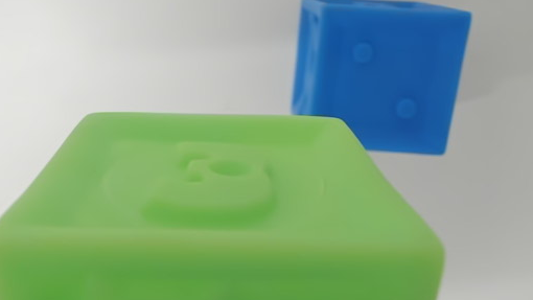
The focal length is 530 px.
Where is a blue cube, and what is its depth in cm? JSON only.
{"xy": [378, 63], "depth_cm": 19.4}
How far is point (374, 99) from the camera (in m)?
0.20
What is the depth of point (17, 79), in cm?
24.8
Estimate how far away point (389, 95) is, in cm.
19.7
